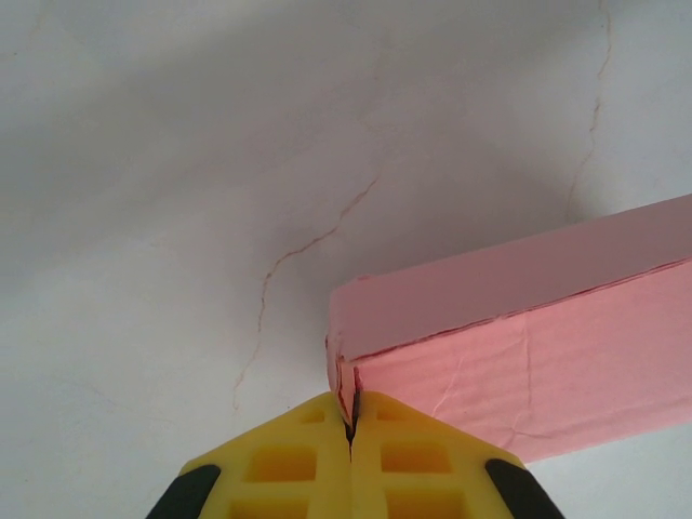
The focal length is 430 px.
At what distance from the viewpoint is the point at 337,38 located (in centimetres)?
19.9

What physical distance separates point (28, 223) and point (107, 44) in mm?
85

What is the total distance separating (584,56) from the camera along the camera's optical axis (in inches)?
8.53

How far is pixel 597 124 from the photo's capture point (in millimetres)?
219

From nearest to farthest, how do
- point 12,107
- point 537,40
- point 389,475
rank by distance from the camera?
point 389,475, point 12,107, point 537,40

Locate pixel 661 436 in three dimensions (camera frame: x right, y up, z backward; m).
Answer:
(0.171, -0.097, -0.229)

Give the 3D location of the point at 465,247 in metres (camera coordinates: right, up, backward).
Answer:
(0.059, 0.006, -0.211)

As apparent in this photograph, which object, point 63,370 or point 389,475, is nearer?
point 389,475

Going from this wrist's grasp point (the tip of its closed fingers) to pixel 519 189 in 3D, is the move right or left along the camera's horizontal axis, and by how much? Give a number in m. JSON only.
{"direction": "right", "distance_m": 0.086}

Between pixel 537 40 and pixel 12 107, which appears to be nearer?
pixel 12 107

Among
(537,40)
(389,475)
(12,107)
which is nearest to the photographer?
(389,475)

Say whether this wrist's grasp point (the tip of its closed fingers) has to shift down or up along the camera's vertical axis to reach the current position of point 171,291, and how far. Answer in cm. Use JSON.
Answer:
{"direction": "up", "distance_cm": 2.0}

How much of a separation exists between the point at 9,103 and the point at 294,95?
12.1 cm

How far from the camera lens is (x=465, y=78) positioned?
208mm

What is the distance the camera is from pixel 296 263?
0.652ft

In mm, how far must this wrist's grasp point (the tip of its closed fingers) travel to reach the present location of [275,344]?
111

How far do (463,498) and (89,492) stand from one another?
0.199 metres

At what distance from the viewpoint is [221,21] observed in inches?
7.51

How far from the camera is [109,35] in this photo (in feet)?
0.605

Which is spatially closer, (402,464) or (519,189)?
(402,464)

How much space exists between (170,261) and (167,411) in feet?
0.225

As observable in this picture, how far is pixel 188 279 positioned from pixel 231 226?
3.1 cm

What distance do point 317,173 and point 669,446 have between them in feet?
0.786

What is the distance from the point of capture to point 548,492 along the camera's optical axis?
0.221m

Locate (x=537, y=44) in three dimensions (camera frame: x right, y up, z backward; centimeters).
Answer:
(9.7, 10.8, -21.3)

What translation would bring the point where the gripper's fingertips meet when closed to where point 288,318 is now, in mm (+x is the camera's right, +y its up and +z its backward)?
(-29, 7, -105)

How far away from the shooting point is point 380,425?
0.075 m
